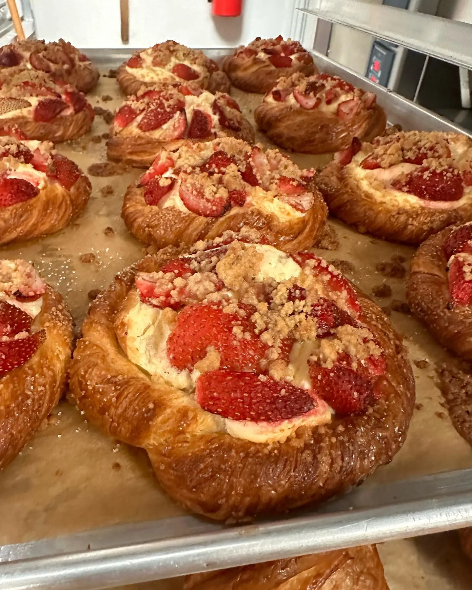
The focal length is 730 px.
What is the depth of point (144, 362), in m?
0.27
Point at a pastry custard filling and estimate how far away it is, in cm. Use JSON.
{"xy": [254, 337], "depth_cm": 25.7}
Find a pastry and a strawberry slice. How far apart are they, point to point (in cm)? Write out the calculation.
Pastry: pixel (245, 375), depth ≈ 24.6 cm
Strawberry slice: pixel (250, 397), depth ≈ 24.1 cm
Offset in the image plane ≈ 0.7 cm
Depth offset = 24.6 - 24.1 = 0.5 cm
Straight-line distance = √(offset in the image plane² + depth offset²) = √(0.7² + 0.5²) = 0.9 cm
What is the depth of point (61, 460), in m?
0.26
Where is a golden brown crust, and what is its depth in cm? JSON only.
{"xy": [219, 453], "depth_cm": 24.5}
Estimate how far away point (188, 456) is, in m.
0.25
